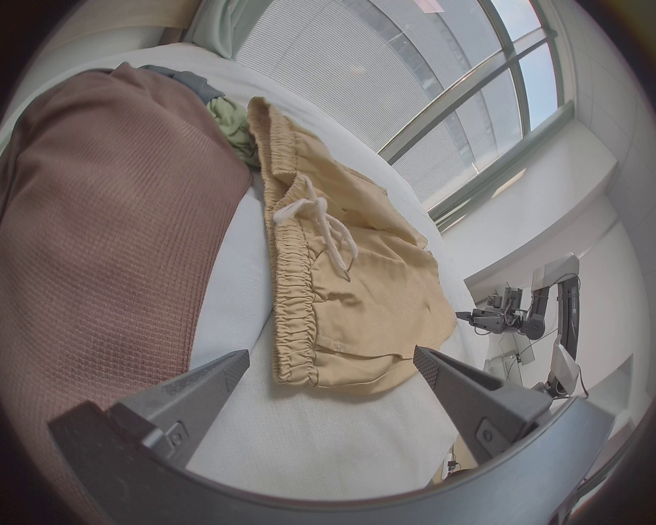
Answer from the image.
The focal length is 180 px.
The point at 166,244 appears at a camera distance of 7 cm.
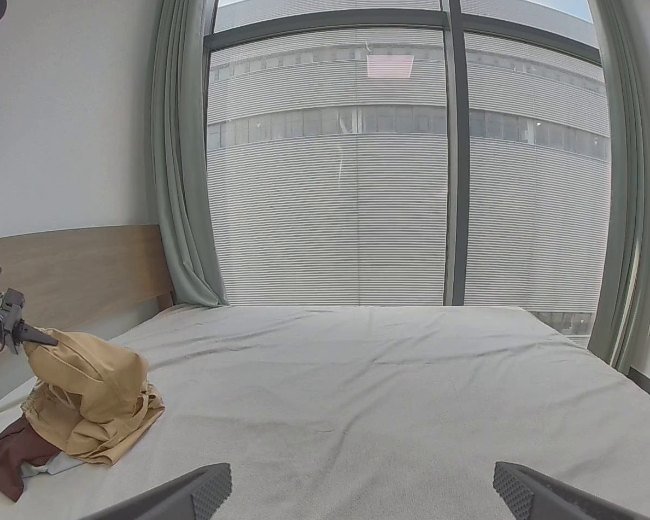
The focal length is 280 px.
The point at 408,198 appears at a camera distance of 152 cm.
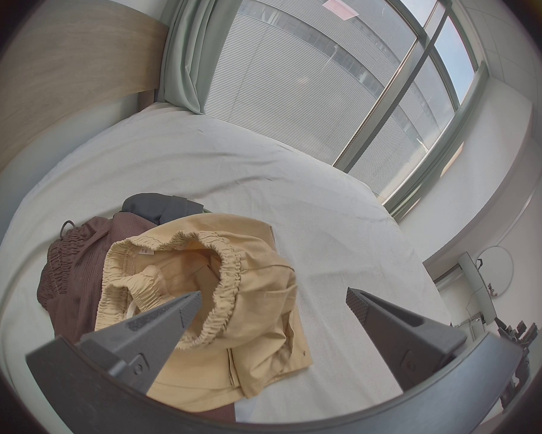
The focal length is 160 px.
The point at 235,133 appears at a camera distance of 79 cm.
